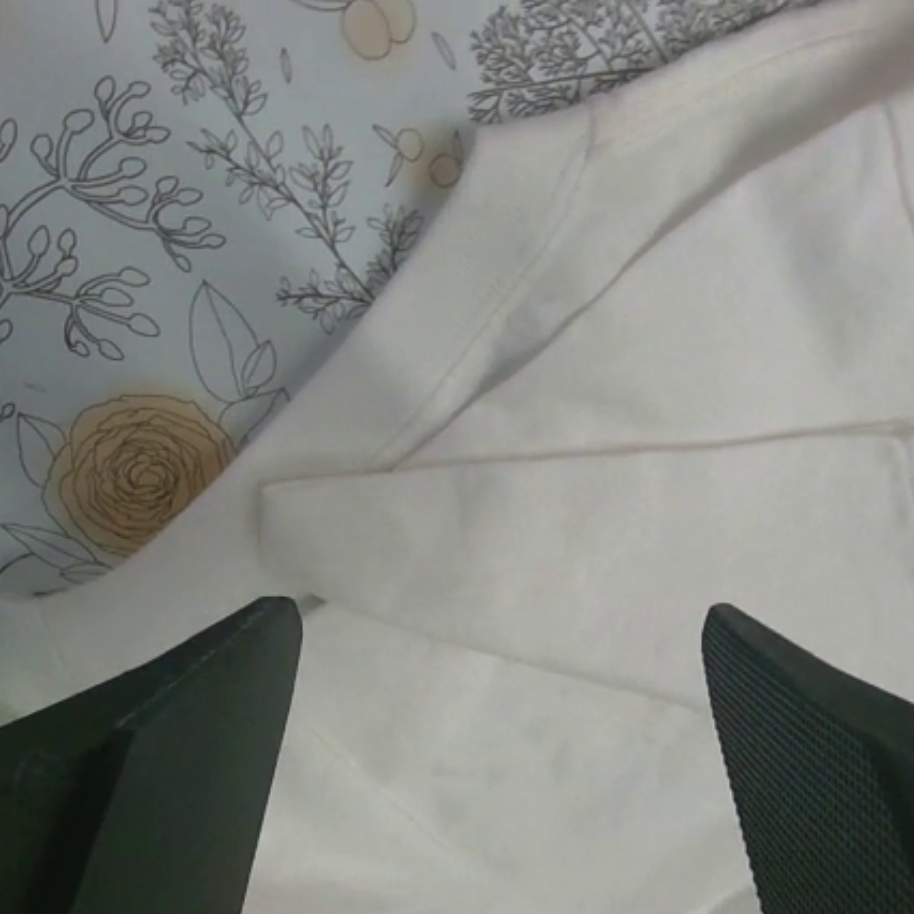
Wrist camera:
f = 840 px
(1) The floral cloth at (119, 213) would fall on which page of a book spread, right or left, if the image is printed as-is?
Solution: left
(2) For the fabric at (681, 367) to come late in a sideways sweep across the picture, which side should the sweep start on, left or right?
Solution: left
